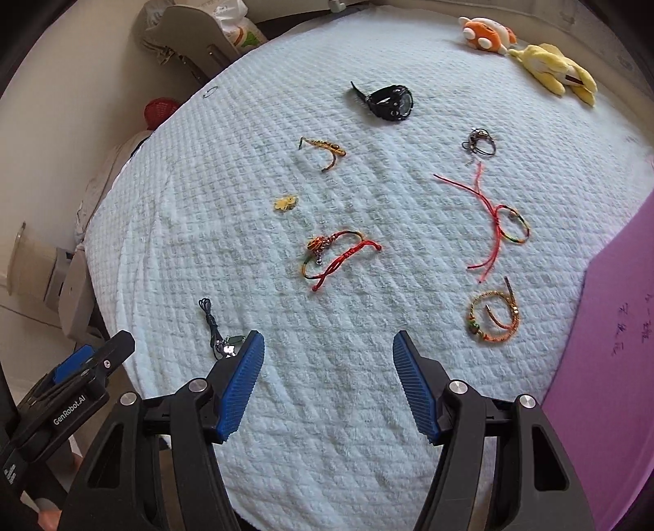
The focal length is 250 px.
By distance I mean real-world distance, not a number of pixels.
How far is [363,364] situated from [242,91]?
0.62 meters

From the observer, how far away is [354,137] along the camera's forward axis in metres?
0.32

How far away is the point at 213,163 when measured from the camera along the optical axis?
37.2 cm

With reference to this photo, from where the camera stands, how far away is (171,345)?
276 mm

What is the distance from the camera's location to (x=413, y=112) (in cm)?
31.2

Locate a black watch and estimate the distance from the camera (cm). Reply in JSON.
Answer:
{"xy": [388, 102], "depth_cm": 28.5}

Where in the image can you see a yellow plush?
(551, 69)

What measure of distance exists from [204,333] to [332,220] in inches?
7.91

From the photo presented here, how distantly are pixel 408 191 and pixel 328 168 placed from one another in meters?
0.11

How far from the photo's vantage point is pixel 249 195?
32.1cm

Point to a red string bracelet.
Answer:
(496,220)

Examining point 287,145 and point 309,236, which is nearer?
point 309,236

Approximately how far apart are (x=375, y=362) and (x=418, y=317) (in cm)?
5.8

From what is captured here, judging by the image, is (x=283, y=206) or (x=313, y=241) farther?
(x=283, y=206)

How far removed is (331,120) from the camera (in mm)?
341

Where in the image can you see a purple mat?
(613, 326)

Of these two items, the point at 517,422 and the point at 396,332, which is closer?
the point at 517,422

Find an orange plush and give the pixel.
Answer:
(486, 34)

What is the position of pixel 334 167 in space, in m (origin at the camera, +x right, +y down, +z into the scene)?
(0.007, -0.144, 0.303)

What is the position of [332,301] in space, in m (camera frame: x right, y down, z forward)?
(0.004, 0.022, 0.249)

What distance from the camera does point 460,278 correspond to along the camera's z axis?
0.738ft

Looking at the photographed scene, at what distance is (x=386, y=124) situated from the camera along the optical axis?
31.1cm

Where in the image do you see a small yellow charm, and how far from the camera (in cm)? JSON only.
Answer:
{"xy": [285, 202], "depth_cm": 29.9}
